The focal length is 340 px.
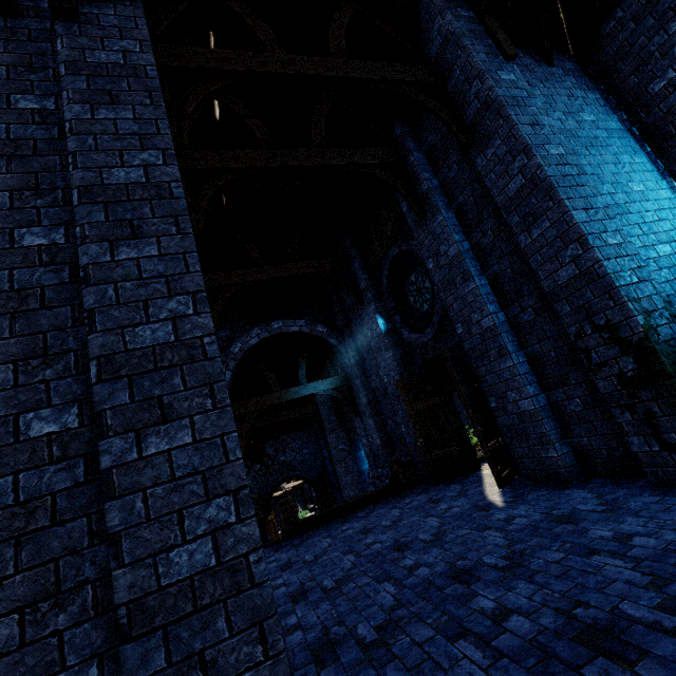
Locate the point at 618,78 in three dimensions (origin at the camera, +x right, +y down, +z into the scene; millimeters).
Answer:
(5111, -4726, 6160)

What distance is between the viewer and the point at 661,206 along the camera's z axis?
5.41 meters

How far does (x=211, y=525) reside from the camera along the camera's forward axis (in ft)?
6.95

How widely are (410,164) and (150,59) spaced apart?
195 inches

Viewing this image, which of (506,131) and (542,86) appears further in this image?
(542,86)

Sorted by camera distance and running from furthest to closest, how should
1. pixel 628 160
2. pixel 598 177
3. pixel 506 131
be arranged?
pixel 628 160, pixel 598 177, pixel 506 131

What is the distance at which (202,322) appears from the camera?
2.57 metres

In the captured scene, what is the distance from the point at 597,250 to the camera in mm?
4105

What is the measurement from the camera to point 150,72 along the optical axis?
11.0 feet

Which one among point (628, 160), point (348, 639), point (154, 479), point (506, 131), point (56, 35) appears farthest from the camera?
point (628, 160)

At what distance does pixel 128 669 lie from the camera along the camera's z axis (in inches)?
71.0

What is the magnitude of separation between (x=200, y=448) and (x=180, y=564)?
2.16 feet

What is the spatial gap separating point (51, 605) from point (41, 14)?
5564mm

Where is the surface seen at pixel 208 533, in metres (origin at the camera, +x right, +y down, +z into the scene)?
(-0.80, 1.22, 2.10)

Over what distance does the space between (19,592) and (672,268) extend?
770 centimetres

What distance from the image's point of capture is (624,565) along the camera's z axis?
9.03ft

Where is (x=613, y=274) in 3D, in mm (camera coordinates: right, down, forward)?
(3272, -760, 4020)

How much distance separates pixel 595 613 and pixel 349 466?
50.7ft

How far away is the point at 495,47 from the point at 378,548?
7.98 metres

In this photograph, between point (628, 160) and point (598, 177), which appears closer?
point (598, 177)

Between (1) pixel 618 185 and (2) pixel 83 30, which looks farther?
(1) pixel 618 185

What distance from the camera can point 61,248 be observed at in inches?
110

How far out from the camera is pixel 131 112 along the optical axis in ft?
10.2
